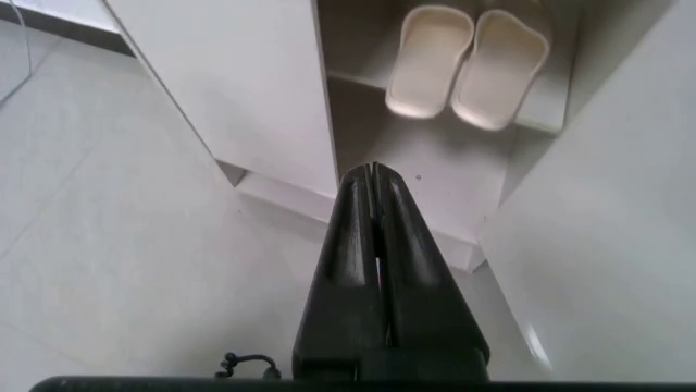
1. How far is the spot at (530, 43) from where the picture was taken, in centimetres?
Its depth is about 41.2 centimetres.
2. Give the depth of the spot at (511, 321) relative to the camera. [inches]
I'd estimate 25.6 inches.
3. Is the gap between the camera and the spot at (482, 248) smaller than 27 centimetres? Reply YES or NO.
NO
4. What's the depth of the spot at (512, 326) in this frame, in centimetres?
Close to 64.8 centimetres.
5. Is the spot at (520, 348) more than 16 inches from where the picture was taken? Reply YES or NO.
YES
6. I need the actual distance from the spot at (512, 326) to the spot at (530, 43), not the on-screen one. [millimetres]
Straight line: 491 millimetres.
